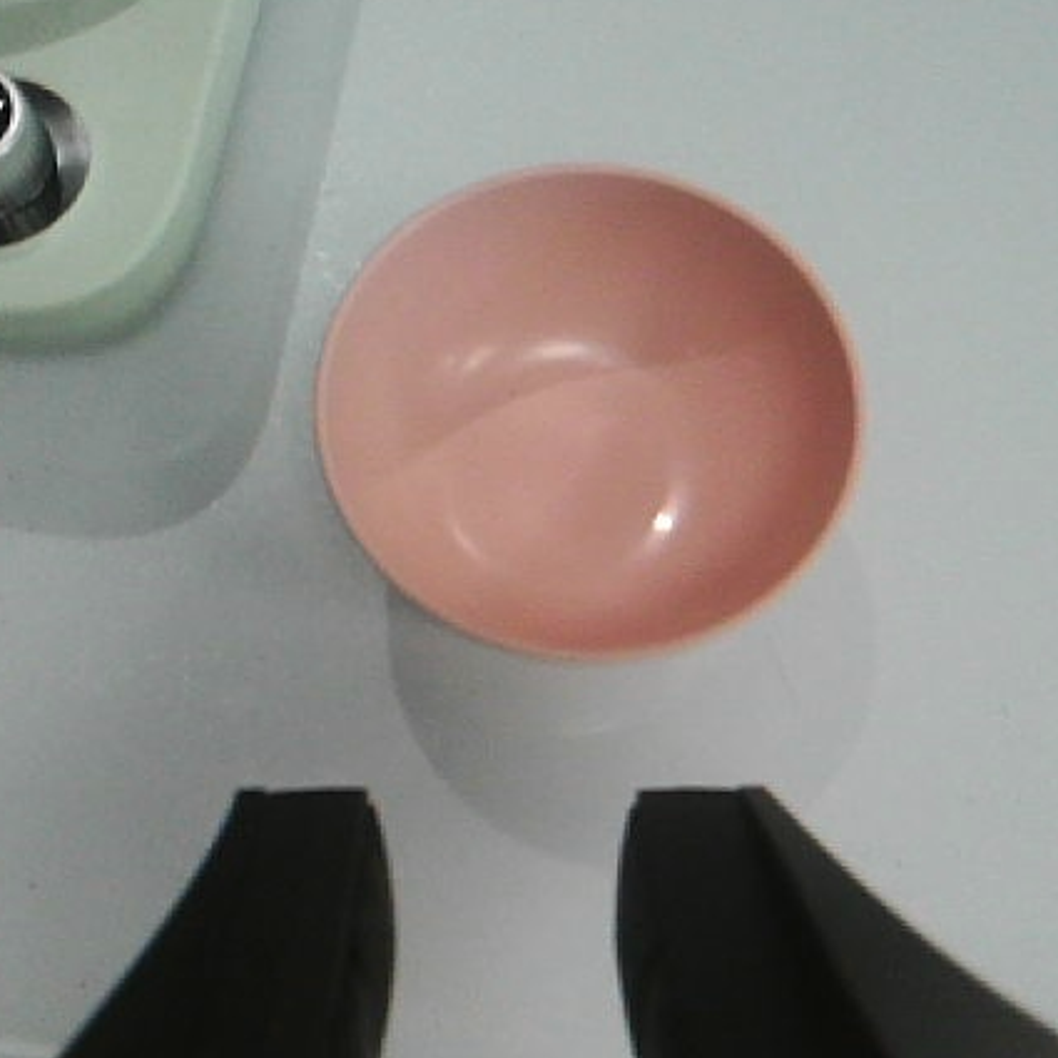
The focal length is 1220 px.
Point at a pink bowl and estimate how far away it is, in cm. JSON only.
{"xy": [591, 382], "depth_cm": 34.2}
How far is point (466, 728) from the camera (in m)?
0.336
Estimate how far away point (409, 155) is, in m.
0.391
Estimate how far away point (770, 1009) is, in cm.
8.1
